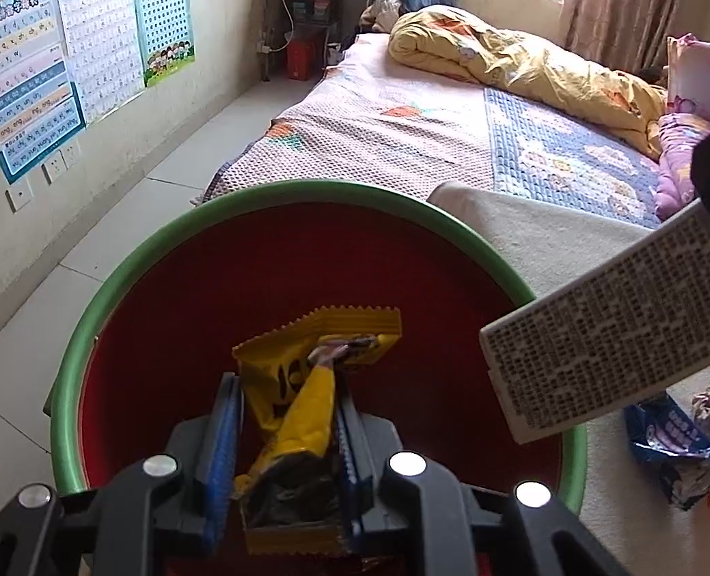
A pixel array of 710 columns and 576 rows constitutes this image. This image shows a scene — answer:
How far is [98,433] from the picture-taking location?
0.139 meters

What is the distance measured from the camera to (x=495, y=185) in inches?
39.18

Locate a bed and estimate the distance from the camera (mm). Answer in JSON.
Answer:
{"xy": [424, 123], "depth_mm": 1178}

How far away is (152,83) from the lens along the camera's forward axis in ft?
4.760

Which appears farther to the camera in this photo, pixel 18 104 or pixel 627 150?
pixel 627 150

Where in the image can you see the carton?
(630,323)

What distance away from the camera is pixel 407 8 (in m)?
1.951

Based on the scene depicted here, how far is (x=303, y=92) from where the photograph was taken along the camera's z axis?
7.753 ft

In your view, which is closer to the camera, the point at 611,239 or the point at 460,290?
the point at 460,290

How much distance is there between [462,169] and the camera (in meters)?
1.024

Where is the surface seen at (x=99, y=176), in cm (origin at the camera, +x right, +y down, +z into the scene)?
(-94.8, -42.7, 132.6)

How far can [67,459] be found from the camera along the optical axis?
11.1cm

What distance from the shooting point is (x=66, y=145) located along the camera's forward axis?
1.104 m

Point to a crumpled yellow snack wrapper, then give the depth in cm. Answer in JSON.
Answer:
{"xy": [298, 392], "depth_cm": 11.0}

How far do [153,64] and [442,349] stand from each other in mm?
1741

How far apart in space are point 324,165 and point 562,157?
0.802 m

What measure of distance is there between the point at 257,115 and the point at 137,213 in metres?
0.964

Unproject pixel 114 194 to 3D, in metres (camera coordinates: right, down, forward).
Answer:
(-0.944, -0.376, 1.440)

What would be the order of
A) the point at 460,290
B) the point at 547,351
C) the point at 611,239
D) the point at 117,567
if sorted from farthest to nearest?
the point at 611,239, the point at 460,290, the point at 547,351, the point at 117,567

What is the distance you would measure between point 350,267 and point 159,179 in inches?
65.27
